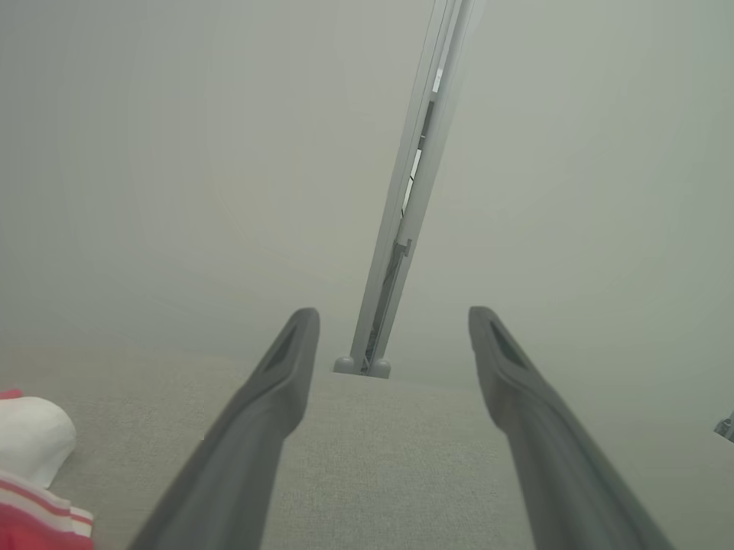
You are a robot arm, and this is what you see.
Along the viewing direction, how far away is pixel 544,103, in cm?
63.3 centimeters
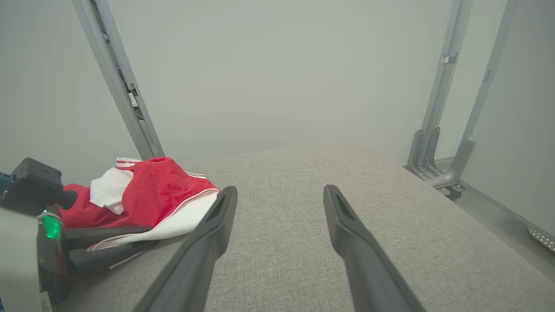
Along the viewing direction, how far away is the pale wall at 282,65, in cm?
62.9 centimeters
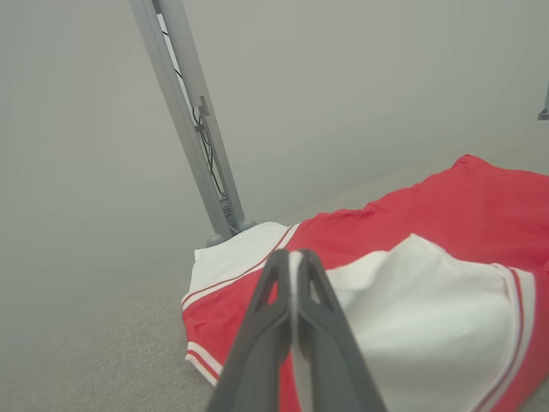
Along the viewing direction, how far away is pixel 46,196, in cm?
57.5 centimeters
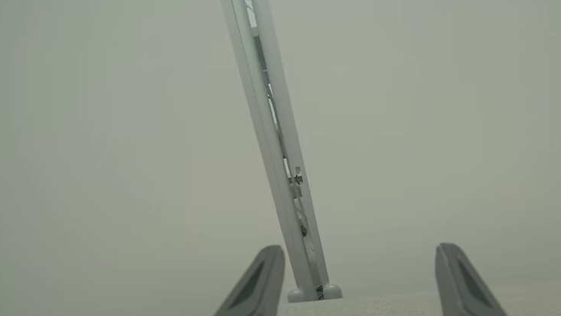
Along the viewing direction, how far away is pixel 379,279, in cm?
72.6 centimeters
